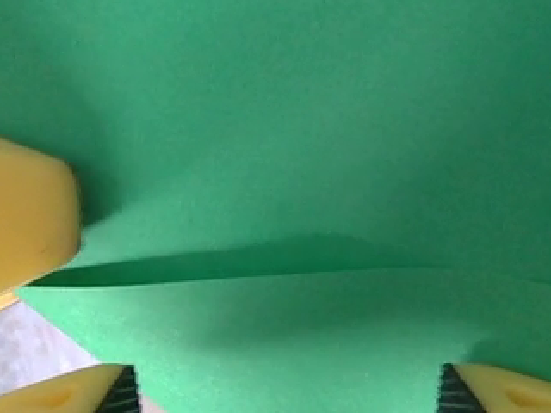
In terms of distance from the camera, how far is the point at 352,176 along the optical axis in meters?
0.096

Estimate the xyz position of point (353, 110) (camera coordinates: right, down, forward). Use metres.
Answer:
(0.011, -0.013, 0.093)

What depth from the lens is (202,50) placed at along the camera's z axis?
0.103 metres

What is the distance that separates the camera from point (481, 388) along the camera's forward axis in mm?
84

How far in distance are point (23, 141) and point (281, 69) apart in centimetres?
5.2

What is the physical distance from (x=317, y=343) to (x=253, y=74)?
44 millimetres

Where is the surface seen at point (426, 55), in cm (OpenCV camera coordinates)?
(2.0, -2.0, 8.6)

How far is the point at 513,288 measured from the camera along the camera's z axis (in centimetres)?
8.9

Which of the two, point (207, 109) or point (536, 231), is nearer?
point (536, 231)

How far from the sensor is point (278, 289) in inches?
4.35

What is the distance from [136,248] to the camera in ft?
0.399

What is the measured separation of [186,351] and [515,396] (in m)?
0.066

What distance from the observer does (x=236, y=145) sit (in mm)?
106

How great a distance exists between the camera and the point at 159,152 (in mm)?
114

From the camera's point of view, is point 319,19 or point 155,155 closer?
point 319,19

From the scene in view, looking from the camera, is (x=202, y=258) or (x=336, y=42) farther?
(x=202, y=258)

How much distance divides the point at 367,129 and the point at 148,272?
0.168 ft

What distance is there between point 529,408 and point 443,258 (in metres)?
0.023

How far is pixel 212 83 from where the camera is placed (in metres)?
0.104

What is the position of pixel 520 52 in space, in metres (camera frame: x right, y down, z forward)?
(0.030, -0.019, 0.081)

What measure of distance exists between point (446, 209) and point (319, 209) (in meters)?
0.019
